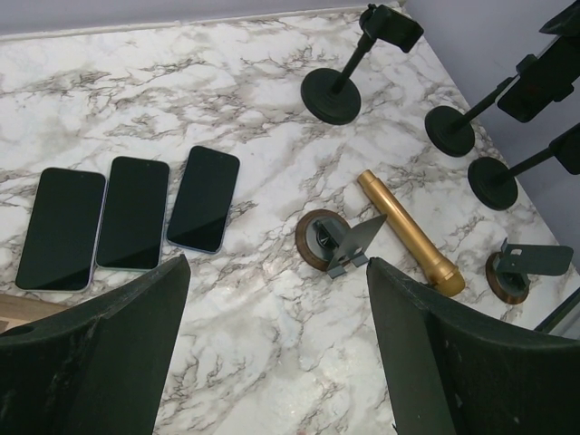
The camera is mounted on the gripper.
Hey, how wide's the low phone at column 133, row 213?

Approx. 6.9 cm.

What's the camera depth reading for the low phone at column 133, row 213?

Approx. 43.3 cm.

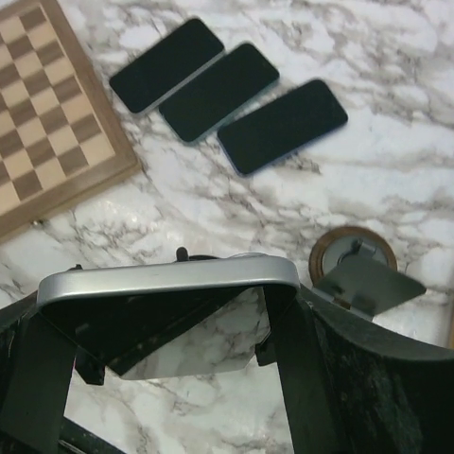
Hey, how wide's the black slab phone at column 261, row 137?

Approx. 6.6 cm.

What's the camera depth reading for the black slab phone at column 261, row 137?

Approx. 44.2 cm.

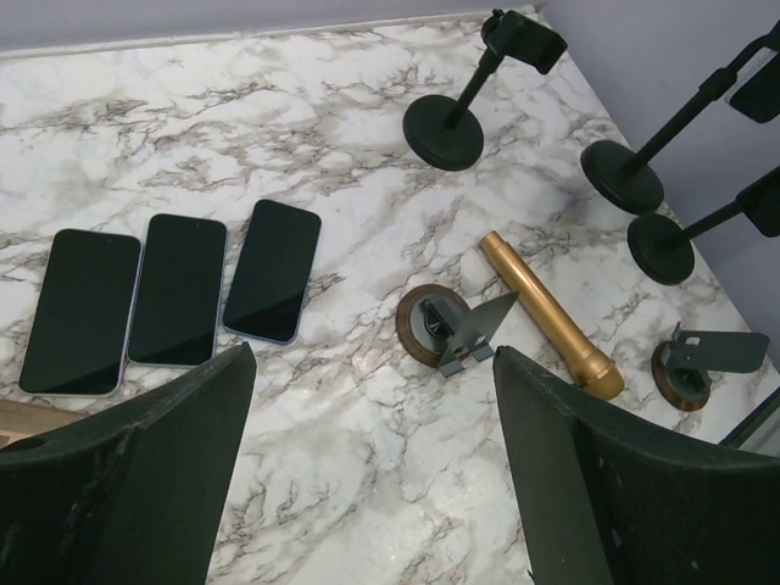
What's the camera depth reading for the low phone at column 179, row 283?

Approx. 43.6 cm.

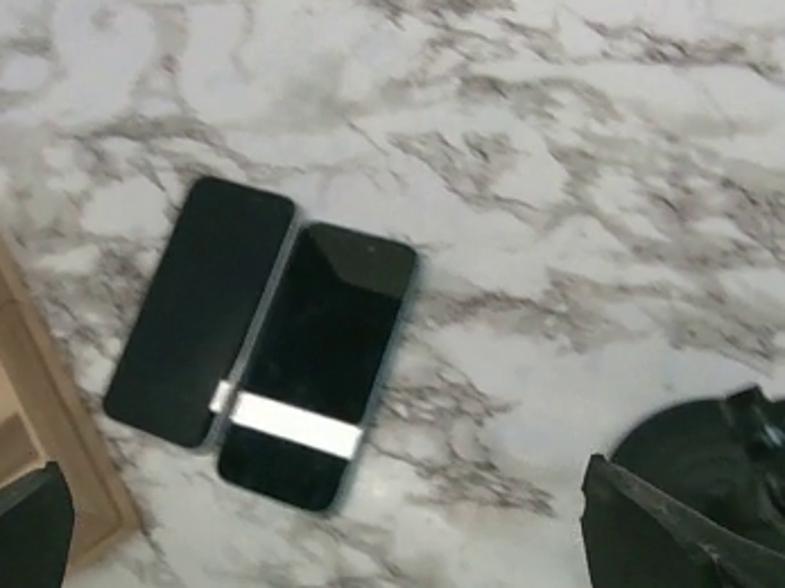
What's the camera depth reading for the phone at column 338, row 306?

Approx. 46.2 cm.

